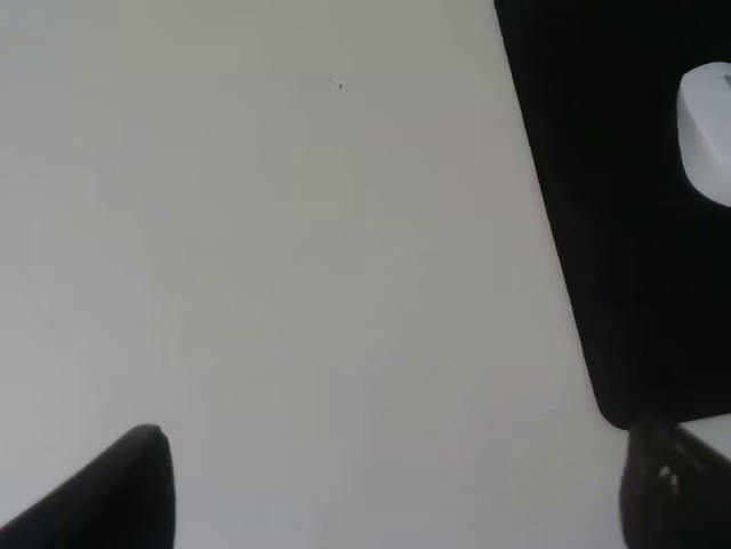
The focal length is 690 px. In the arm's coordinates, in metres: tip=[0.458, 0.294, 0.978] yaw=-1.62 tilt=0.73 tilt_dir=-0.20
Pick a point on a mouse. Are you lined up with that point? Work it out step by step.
Mouse: pixel (708, 126)
Spot straight below the gripper: (313, 487)
Error right in the picture ≈ 0.226 m
Error up in the picture ≈ 0.200 m
Picture right, in the arm's axes = (cos(yaw), sin(yaw)) = (cos(-1.62), sin(-1.62)) = (-0.049, -0.999)
Picture up, in the arm's axes = (-sin(yaw), cos(yaw)) = (0.999, -0.049)
Move = error right × picture right + error up × picture up = 0.226 × (-0.049, -0.999) + 0.200 × (0.999, -0.049) = (0.189, -0.236) m
Target = tip + move = (0.458, 0.294) + (0.189, -0.236) = (0.647, 0.058) m
Length of the move = √(0.189² + (-0.236)²) = 0.302 m
Lined up (within 0.02 m)? 0.302 ≥ 0.02, so no
